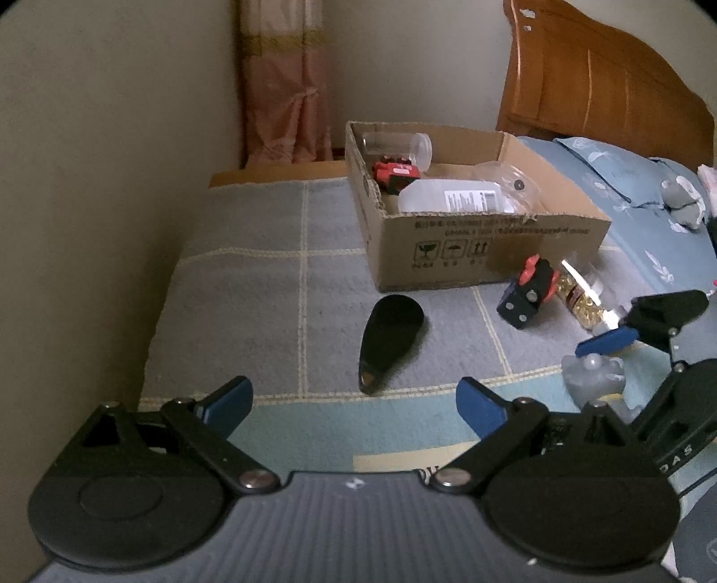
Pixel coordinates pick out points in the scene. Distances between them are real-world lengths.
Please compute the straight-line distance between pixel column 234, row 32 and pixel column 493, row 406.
Approximately 94.5 centimeters

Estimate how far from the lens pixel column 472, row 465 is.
Approximately 6.4 centimeters

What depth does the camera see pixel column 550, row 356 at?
Approximately 24.1 centimeters

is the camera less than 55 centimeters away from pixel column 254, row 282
Yep

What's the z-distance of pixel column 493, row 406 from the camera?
Approximately 10.3 centimeters

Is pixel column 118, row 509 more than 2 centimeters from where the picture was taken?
Yep

